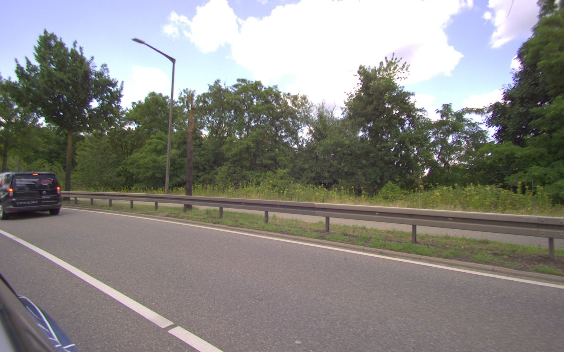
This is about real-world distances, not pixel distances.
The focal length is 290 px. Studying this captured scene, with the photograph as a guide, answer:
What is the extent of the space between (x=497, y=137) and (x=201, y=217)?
21.1m

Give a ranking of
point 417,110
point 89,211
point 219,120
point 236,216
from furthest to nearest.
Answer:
point 219,120, point 417,110, point 89,211, point 236,216

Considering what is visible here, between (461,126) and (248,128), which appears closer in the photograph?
(461,126)

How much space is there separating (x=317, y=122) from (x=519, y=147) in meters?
18.4

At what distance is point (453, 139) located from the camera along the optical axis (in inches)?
785

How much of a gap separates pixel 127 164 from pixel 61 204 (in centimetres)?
2651

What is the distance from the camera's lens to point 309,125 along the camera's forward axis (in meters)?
32.9

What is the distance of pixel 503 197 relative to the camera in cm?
1267

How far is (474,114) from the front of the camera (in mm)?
19343

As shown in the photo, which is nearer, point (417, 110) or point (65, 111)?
point (65, 111)

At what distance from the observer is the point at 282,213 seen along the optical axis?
7564mm

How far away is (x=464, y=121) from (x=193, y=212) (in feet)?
56.8

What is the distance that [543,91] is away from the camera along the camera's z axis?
1519cm

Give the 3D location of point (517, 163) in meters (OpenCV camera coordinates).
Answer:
(13.72, -0.66, 16.76)

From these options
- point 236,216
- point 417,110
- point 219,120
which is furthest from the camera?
point 219,120

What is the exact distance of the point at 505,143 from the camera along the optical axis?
16.9 metres

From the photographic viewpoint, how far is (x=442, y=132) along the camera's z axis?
18.1 metres

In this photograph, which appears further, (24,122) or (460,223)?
(24,122)

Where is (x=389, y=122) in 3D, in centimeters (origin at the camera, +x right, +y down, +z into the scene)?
(742, -339, 1938)

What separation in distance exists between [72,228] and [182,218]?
10.4 ft

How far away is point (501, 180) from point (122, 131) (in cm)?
3879

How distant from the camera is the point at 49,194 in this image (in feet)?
33.5

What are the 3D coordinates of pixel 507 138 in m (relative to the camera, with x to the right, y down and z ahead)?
(13.93, -2.13, 17.76)
